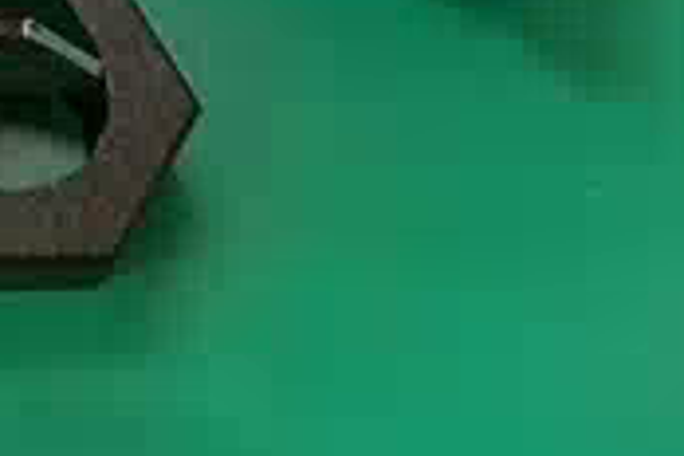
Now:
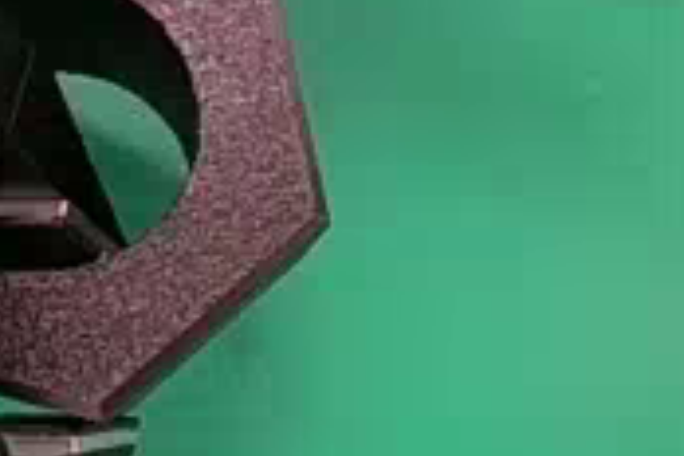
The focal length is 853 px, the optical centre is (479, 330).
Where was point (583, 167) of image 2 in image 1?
[602, 275]
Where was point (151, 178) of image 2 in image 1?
hidden
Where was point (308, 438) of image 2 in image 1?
out of view
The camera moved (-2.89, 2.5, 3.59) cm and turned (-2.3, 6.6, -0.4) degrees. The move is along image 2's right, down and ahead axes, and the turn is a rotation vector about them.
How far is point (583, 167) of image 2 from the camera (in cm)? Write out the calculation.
In image 1: (602, 275)
Lens distortion: small
Corrected for the turn = (602, 275) rotated by (2.3, -6.6, 0.4) degrees = (504, 242)
Shift in x = 504 − 583 = -79 px
Pixels from centre = 504 − 479 = 25 px
Depth = (focal length × move right − pixels from centre × move ahead) ÷ shift = (853 × (-2.89) − 25 × 3.59) ÷ (-79) = (-2465.17 − 89.75) ÷ (-79) = -2554.92 ÷ (-79) = 32.3 cm
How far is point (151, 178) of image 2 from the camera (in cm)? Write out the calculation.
In image 1: hidden, so can't triangulate
Estimated depth ≈ 23.7 cm
